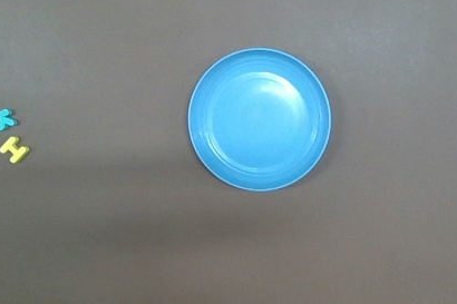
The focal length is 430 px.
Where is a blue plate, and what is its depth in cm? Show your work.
Position in the image: (259, 108)
Endpoints: (188, 119), (330, 119)
Span in pixels = 330 - 188 = 142 px
Actual span ≈ 19.6 cm
Depth = focal length × actual span / span in pixels = 430 × 19.6 / 142 = 59.4 cm
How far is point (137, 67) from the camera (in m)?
0.608
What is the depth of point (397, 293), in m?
0.660
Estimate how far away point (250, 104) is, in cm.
60.9
